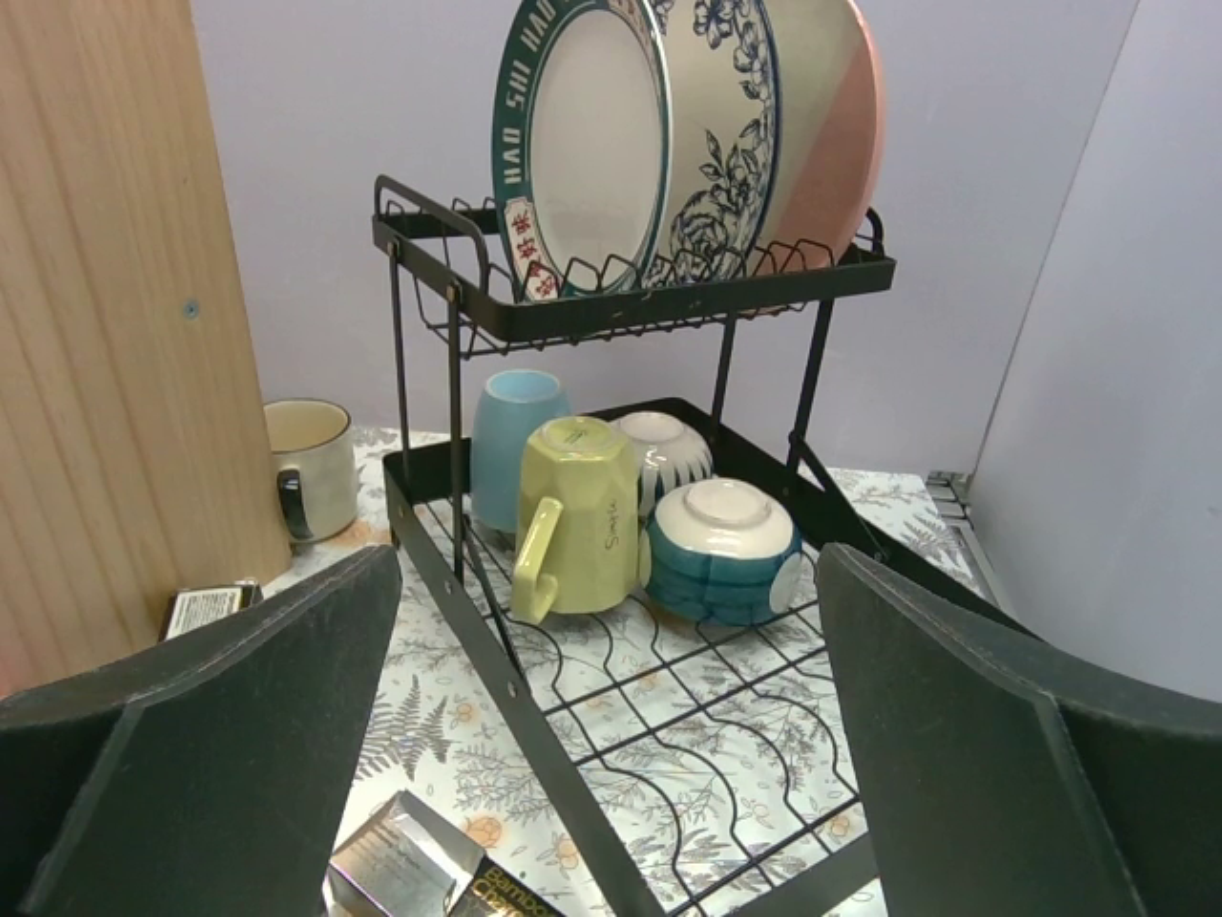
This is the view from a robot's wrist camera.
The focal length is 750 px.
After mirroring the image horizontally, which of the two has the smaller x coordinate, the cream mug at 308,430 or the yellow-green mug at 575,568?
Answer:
The yellow-green mug.
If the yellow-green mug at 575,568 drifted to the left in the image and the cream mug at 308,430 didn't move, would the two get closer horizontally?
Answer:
Yes.
